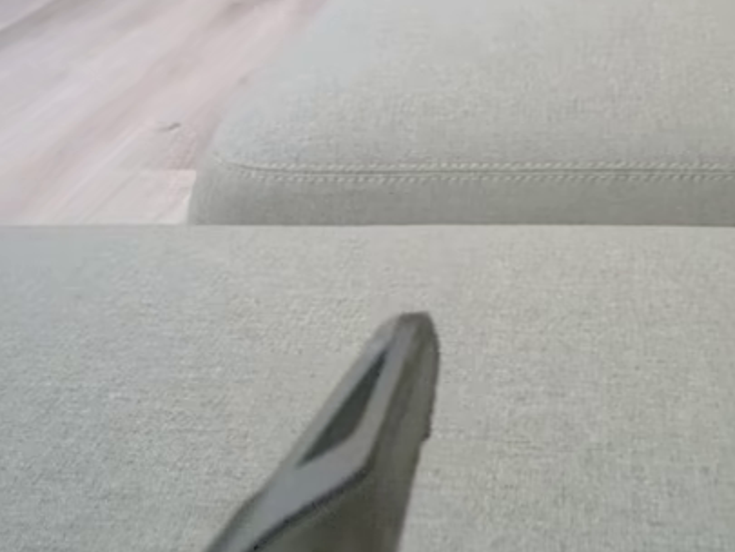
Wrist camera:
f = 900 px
> Is point <218, 462> nearer than 41 centimeters to the camera or not?
yes
> From the camera, how far is point <563, 543> in cm? Roughly is fine.
I'd estimate 25 centimeters.
> How far off is point <235, 62> from whoever took this picture in cm? Roughly is fine.
The camera is 176 centimeters from point <235, 62>.
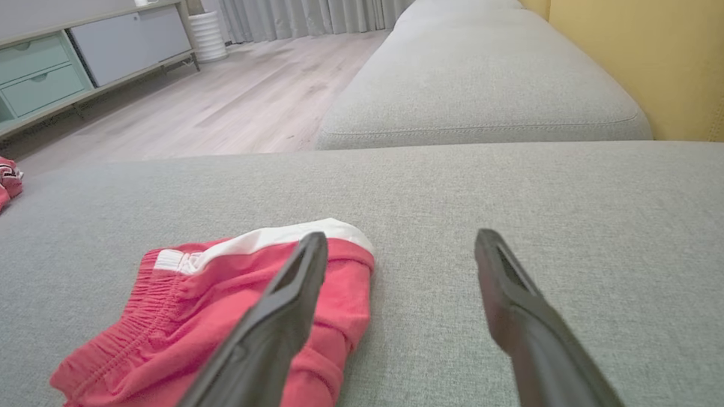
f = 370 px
> Is the low cabinet at <28, 73> nearer than 300 centimeters to the camera or not?
yes
> From the camera, how far is point <655, 145> in cm? Roughly is fine.
I'd estimate 38 centimeters.
> How far off is point <489, 26> from whoever took this picture in cm? Roughly is fine.
The camera is 102 centimeters from point <489, 26>.
